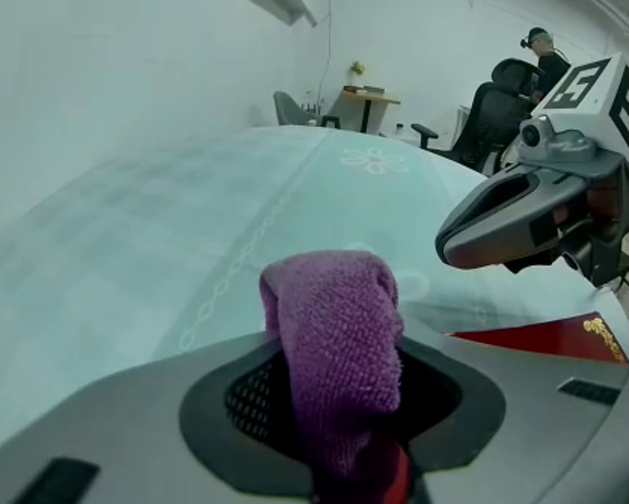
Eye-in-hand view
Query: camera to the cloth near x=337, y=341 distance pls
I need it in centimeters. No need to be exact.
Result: Roughly 7cm
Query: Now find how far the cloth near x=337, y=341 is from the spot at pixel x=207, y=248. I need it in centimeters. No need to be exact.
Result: Roughly 21cm
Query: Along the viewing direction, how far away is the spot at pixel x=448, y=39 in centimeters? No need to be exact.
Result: Roughly 168cm
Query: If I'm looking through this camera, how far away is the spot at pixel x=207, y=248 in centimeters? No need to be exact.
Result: Roughly 24cm
